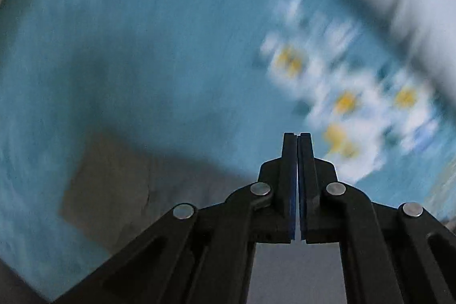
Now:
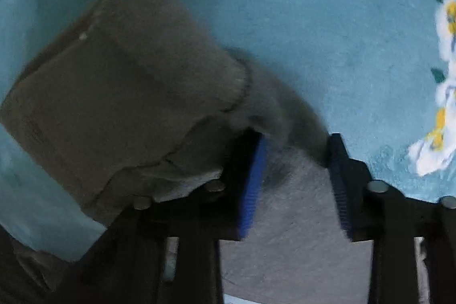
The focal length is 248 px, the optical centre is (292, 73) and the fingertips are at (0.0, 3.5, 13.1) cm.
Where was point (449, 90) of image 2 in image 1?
[324, 115]
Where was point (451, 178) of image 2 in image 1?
[403, 171]
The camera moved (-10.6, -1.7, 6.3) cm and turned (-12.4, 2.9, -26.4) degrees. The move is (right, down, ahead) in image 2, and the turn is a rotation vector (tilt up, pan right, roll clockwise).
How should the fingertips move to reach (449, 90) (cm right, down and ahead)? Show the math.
Match in image 1: (324, 115)
Lens distortion: too large to triangulate
Depth ≈ 15.6 cm
Right of the camera ≈ 11.6 cm
Down from the camera ≈ 1.3 cm
From the fingertips = (right, down, depth) − fingertips = (11.6, 1.3, 15.6) − (0.0, 3.5, 13.1) = (11.6, -2.2, 2.5) cm
Between the fingers? no
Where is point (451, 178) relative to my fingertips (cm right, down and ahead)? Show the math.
Match in image 1: (403, 171)
Lens distortion: too large to triangulate
Depth ≈ 20.3 cm
Right of the camera ≈ 16.7 cm
Down from the camera ≈ 11.0 cm
From the fingertips = (right, down, depth) − fingertips = (16.7, 11.0, 20.3) − (0.0, 3.5, 13.1) = (16.7, 7.5, 7.2) cm
Between the fingers? no
